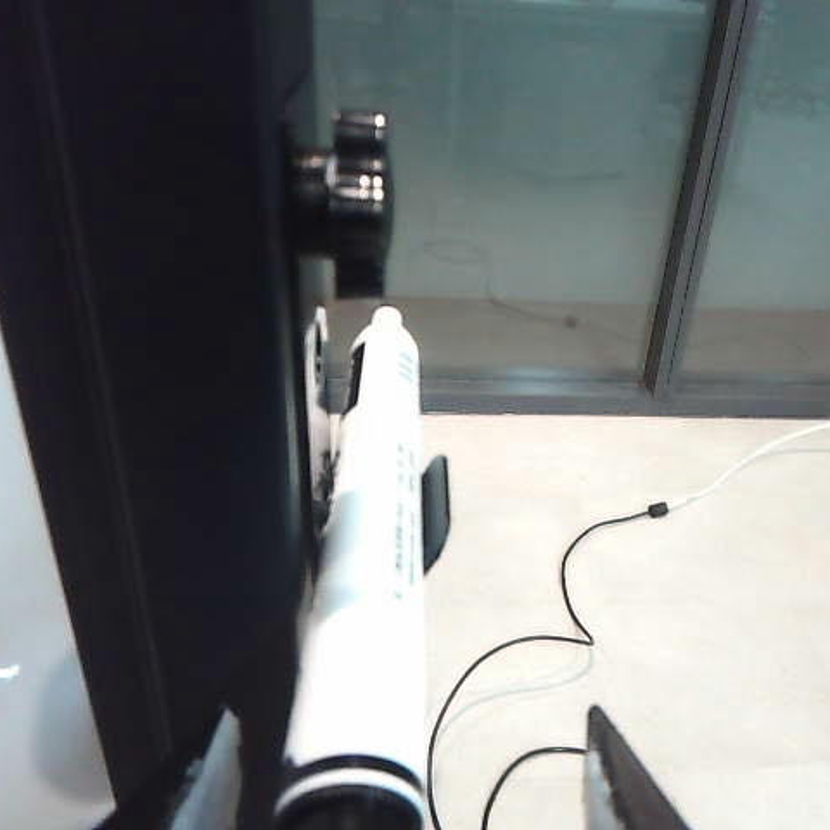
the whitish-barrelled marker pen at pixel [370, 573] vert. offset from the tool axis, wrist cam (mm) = up by 6
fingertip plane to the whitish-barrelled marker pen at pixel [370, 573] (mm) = 19
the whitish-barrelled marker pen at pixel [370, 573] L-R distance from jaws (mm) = left by 8
